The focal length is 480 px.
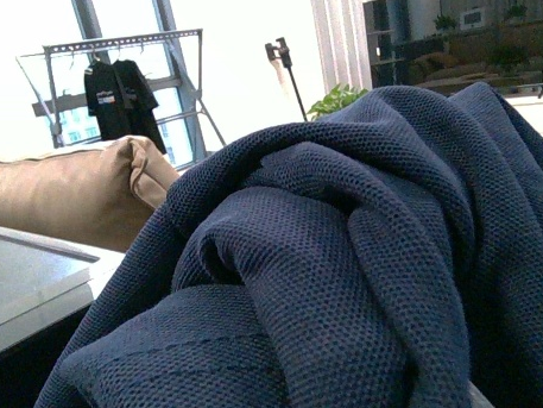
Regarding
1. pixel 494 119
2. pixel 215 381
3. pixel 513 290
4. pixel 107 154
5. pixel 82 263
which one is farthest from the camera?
pixel 107 154

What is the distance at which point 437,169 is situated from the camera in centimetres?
8.3

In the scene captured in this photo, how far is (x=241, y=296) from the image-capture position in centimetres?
7.2

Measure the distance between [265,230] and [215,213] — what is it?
1.6 centimetres

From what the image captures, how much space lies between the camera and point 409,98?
10.4cm

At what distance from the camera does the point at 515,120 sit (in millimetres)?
119

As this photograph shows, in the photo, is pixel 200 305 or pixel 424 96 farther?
pixel 424 96

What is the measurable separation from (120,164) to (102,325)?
1.980 feet

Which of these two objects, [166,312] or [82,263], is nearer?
[166,312]

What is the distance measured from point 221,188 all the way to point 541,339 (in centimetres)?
6.5

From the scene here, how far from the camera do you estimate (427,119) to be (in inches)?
3.96

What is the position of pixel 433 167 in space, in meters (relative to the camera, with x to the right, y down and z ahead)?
(0.028, -0.006, 0.082)

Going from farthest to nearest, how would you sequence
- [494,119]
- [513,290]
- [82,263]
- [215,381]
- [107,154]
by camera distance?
[107,154] → [82,263] → [494,119] → [513,290] → [215,381]

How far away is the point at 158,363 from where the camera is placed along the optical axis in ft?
0.203

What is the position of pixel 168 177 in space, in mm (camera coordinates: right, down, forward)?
(-150, -38, 702)

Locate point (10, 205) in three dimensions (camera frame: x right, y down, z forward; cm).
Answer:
(-44.8, 0.3, 82.8)

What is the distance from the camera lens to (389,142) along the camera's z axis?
0.084 meters

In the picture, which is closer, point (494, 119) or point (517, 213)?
point (517, 213)

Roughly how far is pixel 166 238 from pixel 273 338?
0.038 m

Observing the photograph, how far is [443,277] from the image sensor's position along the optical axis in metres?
0.064

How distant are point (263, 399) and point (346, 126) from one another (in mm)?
50

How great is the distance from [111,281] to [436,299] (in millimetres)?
65

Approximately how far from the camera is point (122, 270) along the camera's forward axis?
0.096 metres
